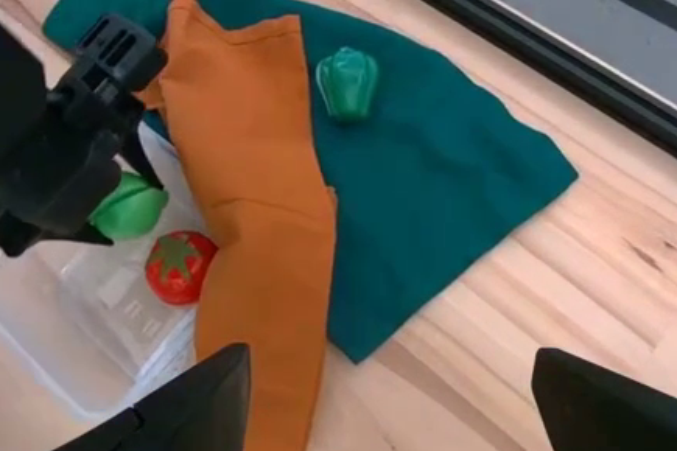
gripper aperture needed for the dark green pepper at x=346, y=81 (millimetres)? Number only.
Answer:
48
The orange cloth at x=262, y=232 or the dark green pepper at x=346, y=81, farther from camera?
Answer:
dark green pepper
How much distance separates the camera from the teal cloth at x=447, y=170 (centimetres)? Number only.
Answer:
40
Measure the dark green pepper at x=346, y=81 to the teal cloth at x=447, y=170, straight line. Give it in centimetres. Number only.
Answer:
10
